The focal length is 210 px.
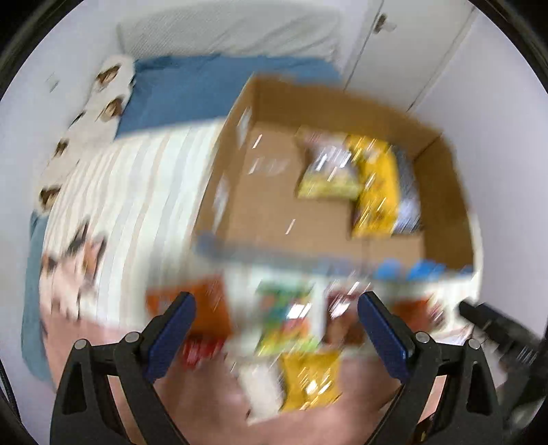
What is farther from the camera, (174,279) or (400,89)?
(400,89)

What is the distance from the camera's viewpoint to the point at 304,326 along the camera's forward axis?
9.83 inches

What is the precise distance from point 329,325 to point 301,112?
1.029ft

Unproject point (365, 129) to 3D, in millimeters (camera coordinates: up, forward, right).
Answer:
(170, 296, 147)

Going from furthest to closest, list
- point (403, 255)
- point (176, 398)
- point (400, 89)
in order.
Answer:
point (400, 89)
point (403, 255)
point (176, 398)

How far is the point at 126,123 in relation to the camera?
69.5cm

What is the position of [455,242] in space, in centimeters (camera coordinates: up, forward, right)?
(-1.5, 22.6, 26.1)

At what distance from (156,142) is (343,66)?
1669 mm

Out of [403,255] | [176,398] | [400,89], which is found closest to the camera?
[176,398]

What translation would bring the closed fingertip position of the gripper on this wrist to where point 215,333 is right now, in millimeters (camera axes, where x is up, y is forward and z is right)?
(-86, 93, -73)

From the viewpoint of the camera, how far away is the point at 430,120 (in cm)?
138.3

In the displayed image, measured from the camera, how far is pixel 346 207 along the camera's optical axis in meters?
0.297

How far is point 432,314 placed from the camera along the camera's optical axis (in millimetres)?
244

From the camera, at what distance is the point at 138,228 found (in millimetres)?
247

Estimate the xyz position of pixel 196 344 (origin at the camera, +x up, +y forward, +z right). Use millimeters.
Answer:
(-138, 220, -99)

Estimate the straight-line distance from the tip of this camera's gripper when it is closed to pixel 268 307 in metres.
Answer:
0.136

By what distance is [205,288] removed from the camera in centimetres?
23.5

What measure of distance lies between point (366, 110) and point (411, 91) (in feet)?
6.288

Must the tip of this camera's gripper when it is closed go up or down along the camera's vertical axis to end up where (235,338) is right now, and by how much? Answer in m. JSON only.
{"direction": "down", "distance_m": 0.098}

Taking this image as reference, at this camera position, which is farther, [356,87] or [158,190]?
[356,87]

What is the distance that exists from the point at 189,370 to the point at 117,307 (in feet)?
0.421

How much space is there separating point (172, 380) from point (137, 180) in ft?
0.960

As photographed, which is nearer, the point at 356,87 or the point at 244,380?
the point at 244,380

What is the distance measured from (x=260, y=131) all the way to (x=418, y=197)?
301mm

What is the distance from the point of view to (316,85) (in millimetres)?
240

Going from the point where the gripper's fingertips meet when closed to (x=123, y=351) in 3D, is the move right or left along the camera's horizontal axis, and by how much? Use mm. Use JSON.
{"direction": "left", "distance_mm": 58}

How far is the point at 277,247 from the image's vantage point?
10.61 inches
